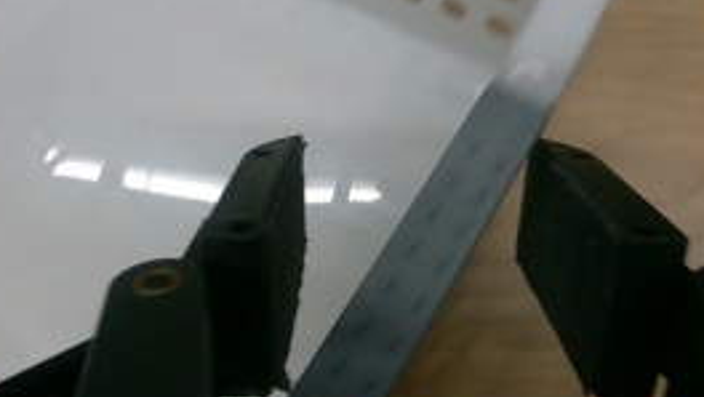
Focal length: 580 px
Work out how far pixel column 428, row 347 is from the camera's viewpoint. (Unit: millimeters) 152 millimeters
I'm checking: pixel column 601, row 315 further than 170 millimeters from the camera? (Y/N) N
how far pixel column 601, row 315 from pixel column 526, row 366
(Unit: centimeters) 8.0 centimeters
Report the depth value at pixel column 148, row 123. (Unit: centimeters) 20.4 centimeters
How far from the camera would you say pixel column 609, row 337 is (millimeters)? 74 millimeters
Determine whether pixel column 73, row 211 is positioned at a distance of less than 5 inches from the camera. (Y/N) N
